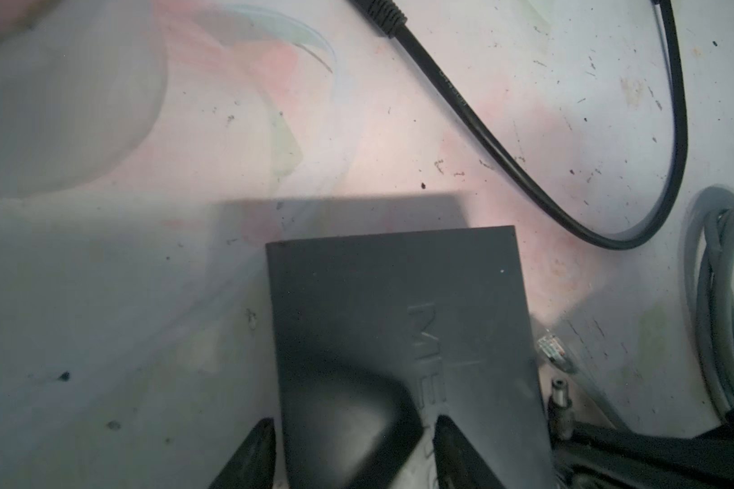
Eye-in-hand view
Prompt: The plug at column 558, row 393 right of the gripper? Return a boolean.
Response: true

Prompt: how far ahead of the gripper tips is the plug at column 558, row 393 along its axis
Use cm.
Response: 2.6 cm

